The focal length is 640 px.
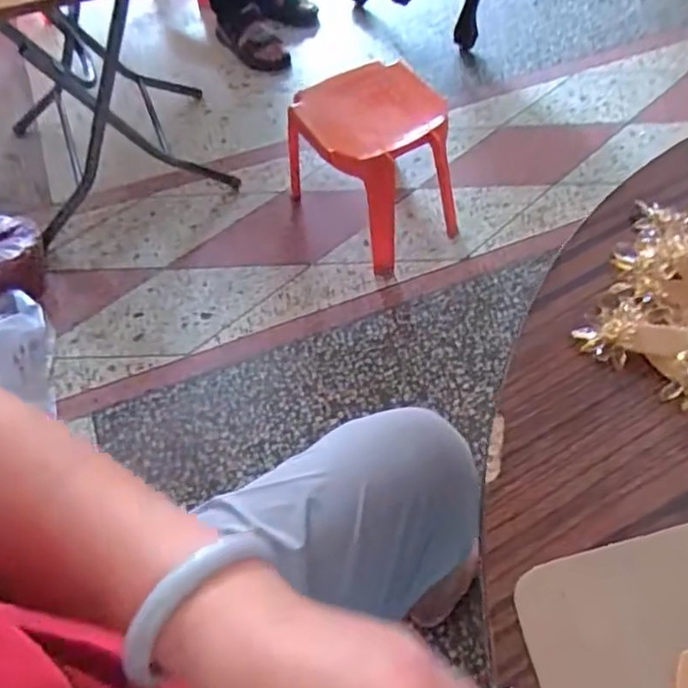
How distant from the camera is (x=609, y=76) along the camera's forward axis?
161.6 cm

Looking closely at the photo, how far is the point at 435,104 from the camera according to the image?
47.15 inches

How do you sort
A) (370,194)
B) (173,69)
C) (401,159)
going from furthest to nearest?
(173,69) > (401,159) > (370,194)

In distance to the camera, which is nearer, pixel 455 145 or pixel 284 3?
pixel 455 145

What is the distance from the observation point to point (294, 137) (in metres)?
1.374

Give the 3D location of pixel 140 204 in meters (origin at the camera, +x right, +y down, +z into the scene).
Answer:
(-0.482, -0.333, 1.538)

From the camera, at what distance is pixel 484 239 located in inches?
55.04

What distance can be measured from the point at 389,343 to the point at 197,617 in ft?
3.446

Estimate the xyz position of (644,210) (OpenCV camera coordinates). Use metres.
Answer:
(0.223, -0.099, 0.459)

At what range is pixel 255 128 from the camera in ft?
5.536

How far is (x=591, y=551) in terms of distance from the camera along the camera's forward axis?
0.331 metres

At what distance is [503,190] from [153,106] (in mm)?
970

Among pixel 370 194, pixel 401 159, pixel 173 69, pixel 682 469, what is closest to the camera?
pixel 682 469

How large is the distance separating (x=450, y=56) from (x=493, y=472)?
175.1 cm

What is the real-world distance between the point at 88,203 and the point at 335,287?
665 millimetres

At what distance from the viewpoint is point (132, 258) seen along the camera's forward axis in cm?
147.9

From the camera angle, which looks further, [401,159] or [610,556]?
[401,159]

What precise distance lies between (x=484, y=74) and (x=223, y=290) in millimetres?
997

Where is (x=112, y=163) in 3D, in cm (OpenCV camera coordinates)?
(-55.2, -43.4, 155.1)

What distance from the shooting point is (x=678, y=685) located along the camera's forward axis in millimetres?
293

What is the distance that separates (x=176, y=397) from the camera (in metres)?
1.267

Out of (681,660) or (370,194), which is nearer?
(681,660)

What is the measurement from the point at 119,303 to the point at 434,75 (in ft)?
3.679
